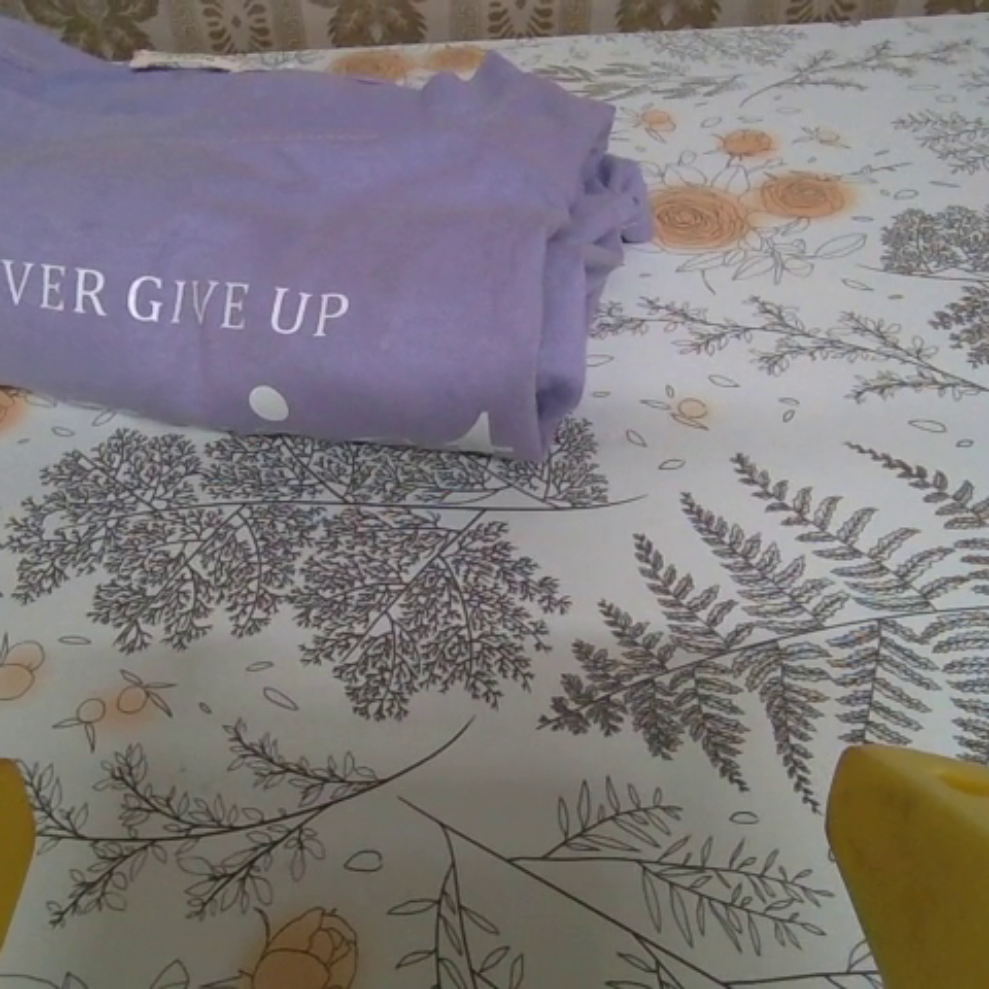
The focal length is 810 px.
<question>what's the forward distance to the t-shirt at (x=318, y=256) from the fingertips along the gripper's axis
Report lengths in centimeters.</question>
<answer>about 13.2 cm</answer>
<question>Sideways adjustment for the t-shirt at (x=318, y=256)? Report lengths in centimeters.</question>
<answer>left 2.5 cm</answer>
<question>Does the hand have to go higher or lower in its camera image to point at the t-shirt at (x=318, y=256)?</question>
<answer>up</answer>
